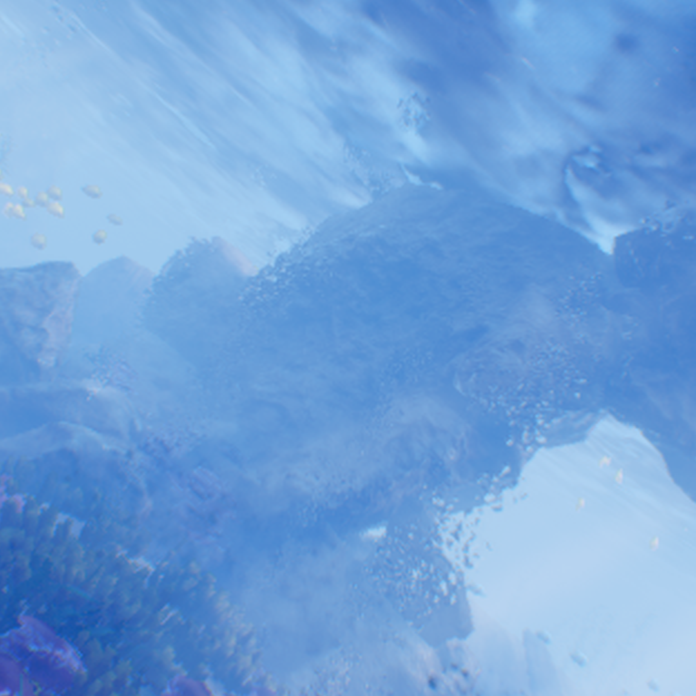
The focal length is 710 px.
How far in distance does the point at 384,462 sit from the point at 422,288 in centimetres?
470

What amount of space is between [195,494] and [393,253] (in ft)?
25.9

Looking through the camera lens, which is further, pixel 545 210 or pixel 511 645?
pixel 511 645

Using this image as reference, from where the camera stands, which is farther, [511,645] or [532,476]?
[532,476]

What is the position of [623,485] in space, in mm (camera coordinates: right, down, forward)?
(15586, 7620, 40549)

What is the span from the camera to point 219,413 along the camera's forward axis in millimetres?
19792

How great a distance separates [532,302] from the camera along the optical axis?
1618cm

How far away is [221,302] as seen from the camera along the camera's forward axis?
2142 centimetres

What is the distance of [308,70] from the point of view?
18.1 m

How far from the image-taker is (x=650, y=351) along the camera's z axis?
15438mm

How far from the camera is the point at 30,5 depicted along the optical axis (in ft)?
99.8

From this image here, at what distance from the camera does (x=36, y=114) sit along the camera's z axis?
155 ft

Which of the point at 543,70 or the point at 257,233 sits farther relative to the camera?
the point at 257,233

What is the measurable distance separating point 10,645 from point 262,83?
57.5ft

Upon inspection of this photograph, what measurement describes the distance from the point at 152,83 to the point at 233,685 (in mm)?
24249

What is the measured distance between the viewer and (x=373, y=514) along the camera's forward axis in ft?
56.9

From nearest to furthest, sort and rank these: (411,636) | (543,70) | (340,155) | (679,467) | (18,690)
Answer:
(18,690)
(543,70)
(411,636)
(679,467)
(340,155)

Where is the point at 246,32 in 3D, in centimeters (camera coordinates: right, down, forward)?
(-267, -839, 1846)

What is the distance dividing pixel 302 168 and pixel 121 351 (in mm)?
9728

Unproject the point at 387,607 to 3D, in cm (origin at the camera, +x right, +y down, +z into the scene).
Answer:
(94, 608, 1725)

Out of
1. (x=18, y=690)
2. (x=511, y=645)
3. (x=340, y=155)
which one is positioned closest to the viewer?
(x=18, y=690)

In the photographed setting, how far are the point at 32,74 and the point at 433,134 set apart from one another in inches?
1526

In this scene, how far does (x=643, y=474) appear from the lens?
34.8 metres
